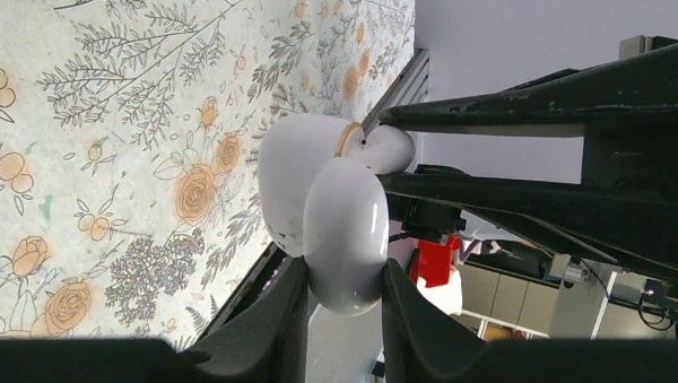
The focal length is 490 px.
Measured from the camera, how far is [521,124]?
124 millimetres

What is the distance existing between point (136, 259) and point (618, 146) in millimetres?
259

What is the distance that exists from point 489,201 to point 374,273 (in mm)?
36

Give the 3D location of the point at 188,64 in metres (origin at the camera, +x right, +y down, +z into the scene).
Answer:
(-0.091, -0.076, 0.298)

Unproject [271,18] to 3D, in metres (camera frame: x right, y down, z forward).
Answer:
(-0.050, -0.130, 0.371)

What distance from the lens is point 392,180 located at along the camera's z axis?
138 mm

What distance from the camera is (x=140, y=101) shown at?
0.271m

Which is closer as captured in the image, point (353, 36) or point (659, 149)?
point (659, 149)

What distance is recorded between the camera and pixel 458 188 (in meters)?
0.129

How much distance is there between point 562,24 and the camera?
697mm

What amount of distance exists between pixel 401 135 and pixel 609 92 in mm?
55

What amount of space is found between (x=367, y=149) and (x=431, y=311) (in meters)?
0.056

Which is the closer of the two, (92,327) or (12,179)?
(12,179)

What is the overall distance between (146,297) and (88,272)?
5.3 centimetres

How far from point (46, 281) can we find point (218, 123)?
14.6 cm

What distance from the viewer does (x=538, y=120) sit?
12.1 centimetres

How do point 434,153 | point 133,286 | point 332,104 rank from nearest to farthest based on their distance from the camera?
point 133,286, point 332,104, point 434,153

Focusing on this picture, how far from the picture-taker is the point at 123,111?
0.262 m

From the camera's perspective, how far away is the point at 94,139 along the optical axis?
24.9 centimetres

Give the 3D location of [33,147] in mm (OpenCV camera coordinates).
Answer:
(-136, -20, 220)

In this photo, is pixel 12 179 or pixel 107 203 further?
pixel 107 203

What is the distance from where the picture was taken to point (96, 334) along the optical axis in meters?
0.276

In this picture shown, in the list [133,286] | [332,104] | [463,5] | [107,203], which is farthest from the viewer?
[463,5]
